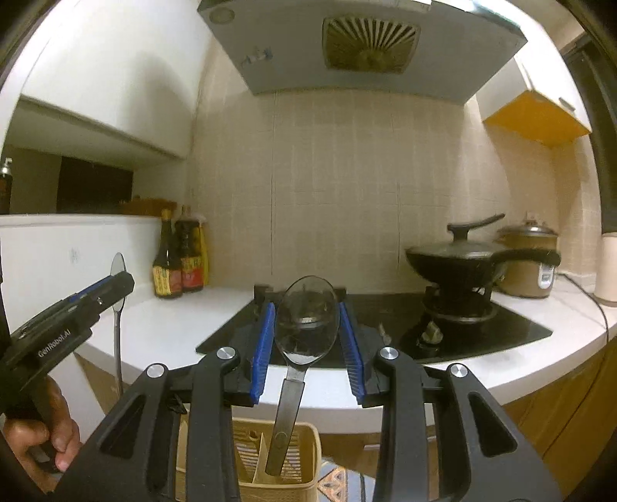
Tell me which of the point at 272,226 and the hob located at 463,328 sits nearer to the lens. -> The hob located at 463,328.
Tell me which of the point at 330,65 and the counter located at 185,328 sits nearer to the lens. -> The counter located at 185,328.
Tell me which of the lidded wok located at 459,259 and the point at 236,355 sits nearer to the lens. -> The point at 236,355.
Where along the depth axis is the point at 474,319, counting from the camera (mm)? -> Looks like 419 millimetres.
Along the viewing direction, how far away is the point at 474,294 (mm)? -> 472 millimetres from the camera.
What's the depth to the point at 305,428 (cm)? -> Depth: 17 centimetres.
